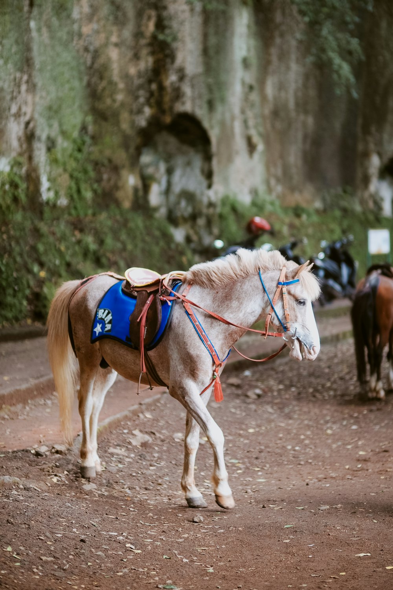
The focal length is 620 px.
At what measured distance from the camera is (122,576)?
3.62 m

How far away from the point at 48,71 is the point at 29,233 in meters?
3.33

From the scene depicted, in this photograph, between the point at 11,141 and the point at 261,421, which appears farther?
the point at 11,141

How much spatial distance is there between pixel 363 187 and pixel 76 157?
1163 centimetres

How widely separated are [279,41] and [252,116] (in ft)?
8.69

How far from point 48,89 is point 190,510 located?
981 centimetres

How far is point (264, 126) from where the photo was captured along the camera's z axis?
729 inches

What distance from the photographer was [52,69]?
1238 centimetres

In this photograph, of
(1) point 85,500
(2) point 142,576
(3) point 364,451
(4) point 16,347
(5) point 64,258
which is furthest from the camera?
(5) point 64,258

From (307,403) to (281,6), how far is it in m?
13.5

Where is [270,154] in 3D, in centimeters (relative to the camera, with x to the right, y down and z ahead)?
(223, -424, 1880)

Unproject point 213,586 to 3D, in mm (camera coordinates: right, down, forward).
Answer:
(97, 1657, 3529)

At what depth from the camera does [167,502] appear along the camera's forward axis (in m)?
5.14

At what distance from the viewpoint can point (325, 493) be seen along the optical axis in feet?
17.7

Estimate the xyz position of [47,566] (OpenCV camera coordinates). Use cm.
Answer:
(-86, 157, 359)

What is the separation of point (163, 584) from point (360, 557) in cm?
126

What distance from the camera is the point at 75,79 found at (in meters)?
13.1

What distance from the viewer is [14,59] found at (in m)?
11.3

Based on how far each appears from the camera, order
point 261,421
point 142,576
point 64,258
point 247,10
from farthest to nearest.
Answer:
point 247,10, point 64,258, point 261,421, point 142,576

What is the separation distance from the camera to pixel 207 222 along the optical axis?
16156 mm

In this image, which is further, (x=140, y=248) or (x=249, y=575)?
(x=140, y=248)

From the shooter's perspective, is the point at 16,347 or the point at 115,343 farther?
the point at 16,347

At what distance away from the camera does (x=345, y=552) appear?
3.97 metres
